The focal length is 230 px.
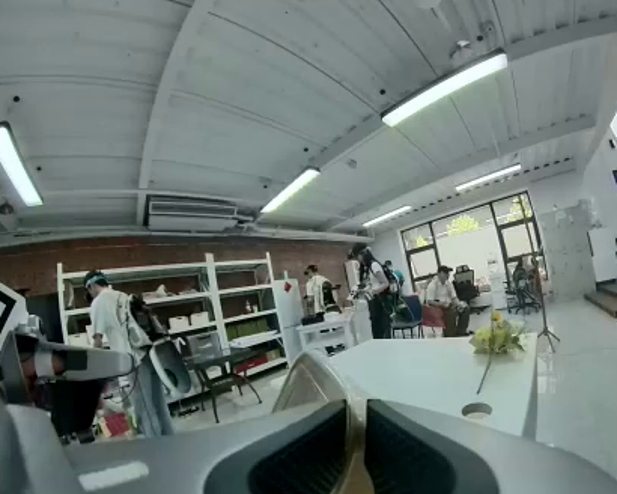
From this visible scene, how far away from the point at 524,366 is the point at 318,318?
2.262 metres

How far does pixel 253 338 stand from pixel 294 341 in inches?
27.49

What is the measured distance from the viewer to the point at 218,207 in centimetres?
350.4

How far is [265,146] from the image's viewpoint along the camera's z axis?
2.693 meters

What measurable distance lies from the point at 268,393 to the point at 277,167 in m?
2.900

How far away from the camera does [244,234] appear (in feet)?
13.958

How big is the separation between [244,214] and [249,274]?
1070mm

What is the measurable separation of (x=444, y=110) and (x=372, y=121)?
0.878 metres

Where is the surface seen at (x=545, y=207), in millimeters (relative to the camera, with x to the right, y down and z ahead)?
(4361, -1031, 2949)

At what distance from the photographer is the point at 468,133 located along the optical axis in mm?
2553

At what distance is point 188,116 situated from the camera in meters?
2.037

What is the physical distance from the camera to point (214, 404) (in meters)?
1.965

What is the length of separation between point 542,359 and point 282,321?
11.676 ft

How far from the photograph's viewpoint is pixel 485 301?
3.606 m

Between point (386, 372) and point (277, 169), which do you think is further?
point (277, 169)

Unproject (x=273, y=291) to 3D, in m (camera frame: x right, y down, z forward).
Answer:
(-0.595, 0.717, 3.767)

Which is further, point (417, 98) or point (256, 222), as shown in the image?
point (256, 222)

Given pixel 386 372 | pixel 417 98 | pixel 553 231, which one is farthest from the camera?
pixel 553 231

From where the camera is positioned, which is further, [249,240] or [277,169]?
[249,240]

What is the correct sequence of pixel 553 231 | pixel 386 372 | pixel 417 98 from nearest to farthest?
pixel 386 372 < pixel 417 98 < pixel 553 231

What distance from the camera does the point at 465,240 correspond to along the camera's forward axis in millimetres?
3984

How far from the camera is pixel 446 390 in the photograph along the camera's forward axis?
0.382m

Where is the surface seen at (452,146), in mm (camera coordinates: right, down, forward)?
(2003, -1572, 2882)
